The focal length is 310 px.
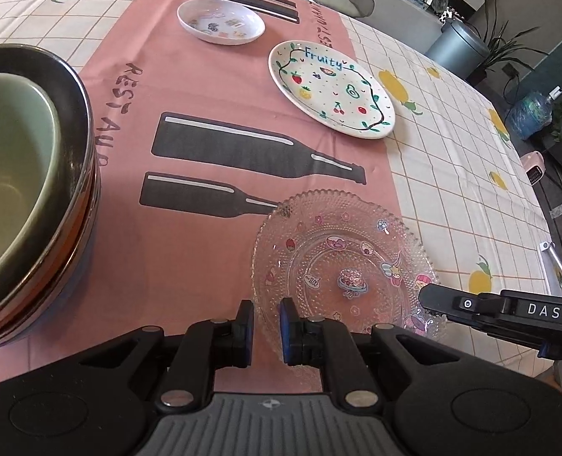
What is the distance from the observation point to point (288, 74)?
10.92 inches

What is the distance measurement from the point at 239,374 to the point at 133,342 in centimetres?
9.0

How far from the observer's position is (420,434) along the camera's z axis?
0.148ft

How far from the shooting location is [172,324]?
0.16 metres

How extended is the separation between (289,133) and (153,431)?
0.771 ft

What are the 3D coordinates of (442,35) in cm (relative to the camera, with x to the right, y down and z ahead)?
(81.5, -96.3, 119.9)

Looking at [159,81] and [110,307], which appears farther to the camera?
[159,81]

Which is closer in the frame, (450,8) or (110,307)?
(110,307)

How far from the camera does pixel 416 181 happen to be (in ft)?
0.96

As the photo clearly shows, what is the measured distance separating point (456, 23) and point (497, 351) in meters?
1.54

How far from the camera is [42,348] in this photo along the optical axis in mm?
120

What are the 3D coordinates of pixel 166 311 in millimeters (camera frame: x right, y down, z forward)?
(-62, 45, 159)

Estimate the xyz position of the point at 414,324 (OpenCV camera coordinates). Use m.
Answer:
(0.092, 0.066, 0.196)

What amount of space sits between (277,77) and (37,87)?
21.5 centimetres

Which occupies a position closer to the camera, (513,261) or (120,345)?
(120,345)

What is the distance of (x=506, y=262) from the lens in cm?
31.6

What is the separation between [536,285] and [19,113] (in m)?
0.55

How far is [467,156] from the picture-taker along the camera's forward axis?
14.80 inches

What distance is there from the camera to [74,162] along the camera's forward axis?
0.08 metres

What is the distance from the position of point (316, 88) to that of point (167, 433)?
301mm

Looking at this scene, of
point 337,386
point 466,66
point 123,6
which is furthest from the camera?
point 466,66

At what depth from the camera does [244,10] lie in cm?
29.9

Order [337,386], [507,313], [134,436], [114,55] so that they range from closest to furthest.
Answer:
[134,436], [337,386], [507,313], [114,55]
